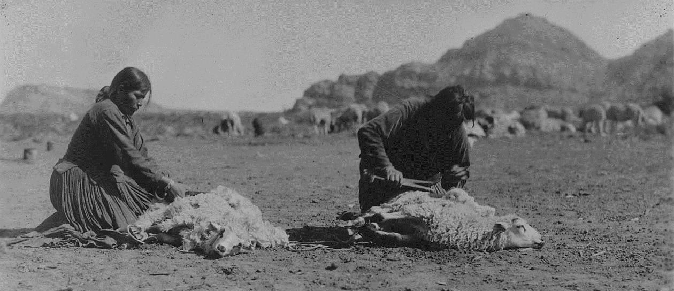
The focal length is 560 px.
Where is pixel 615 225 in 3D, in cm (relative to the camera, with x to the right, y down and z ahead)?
(327, 94, 656)

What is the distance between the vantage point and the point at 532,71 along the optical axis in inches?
1058

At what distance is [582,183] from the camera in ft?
32.5

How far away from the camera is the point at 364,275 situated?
4508mm

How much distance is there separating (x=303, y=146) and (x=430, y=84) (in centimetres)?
592

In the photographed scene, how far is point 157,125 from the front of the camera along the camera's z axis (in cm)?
2989

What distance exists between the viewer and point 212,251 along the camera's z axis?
4.92m

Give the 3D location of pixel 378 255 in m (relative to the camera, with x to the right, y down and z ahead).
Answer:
(0.38, 1.00, 5.11)

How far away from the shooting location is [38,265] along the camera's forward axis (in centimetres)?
454

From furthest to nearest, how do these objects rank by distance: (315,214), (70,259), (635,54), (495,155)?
(635,54) → (495,155) → (315,214) → (70,259)

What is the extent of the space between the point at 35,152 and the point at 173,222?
10077 millimetres

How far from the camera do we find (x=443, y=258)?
5047 mm

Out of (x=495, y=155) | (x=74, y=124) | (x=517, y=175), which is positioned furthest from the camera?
(x=74, y=124)

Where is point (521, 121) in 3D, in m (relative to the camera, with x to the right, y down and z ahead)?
(9.91, -1.31, 29.98)

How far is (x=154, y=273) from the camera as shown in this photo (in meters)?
4.41

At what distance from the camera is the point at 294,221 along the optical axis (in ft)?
22.1

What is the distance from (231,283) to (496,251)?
2.51 metres

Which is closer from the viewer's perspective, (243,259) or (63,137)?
(243,259)

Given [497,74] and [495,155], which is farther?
[497,74]

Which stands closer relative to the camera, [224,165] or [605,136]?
[224,165]

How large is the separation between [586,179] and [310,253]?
7.13 meters

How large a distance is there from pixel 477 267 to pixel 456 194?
94 centimetres

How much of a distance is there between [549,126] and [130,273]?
2764 centimetres
